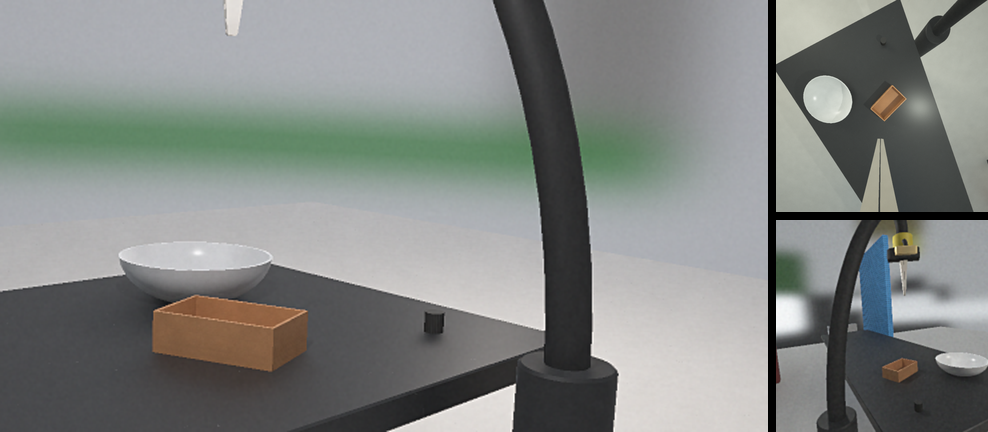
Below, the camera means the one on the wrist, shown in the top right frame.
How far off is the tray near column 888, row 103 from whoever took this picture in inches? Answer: About 16.7 inches
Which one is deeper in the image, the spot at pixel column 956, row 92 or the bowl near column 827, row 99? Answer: The spot at pixel column 956, row 92
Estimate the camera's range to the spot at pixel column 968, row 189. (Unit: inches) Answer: About 53.9 inches
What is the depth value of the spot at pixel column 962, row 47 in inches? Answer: About 39.0 inches
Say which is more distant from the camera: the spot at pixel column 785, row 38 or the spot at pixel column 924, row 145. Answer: The spot at pixel column 785, row 38
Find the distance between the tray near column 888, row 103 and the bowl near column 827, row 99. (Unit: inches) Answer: About 10.0 inches
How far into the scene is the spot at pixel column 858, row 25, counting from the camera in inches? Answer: About 14.4 inches
